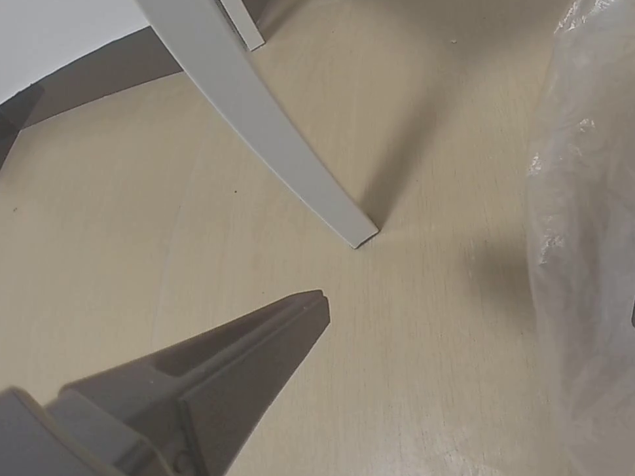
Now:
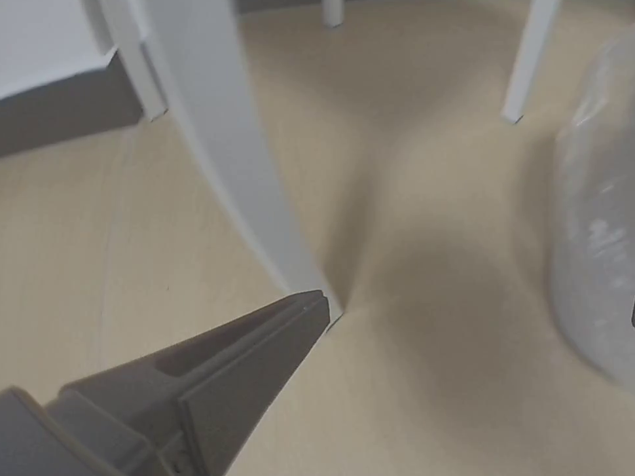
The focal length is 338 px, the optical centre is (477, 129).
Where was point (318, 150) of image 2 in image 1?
[391, 76]
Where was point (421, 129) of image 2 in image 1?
[499, 58]
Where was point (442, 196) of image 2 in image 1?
[507, 128]
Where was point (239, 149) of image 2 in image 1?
[198, 31]
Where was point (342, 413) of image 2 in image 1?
[352, 329]
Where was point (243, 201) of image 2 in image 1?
[214, 85]
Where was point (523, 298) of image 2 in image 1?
[573, 251]
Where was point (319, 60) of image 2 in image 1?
out of view
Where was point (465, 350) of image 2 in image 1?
[492, 295]
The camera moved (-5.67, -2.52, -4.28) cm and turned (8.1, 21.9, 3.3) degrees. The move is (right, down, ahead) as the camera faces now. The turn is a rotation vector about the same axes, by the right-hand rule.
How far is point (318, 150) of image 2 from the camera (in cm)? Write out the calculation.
Same point in image 1: (391, 76)
Lens distortion: too large to triangulate
Depth ~ 36.8 cm
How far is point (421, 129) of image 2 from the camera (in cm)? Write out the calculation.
Same point in image 1: (499, 58)
Lens distortion: small
With the camera's turn undone = (499, 58) rotated by (-8.1, -21.9, -3.3) degrees = (364, 108)
Shift in x = 364 - 421 = -57 px
Pixels from centre = 364 - 477 = -113 px
Depth = (focal length * move right - pixels from centre * move ahead) / shift = (338 * (-5.67) - (-113) * (-4.28)) / (-57) = (-1916.46 - 483.64) / (-57) = -2400.1 / (-57) = 42.1 cm
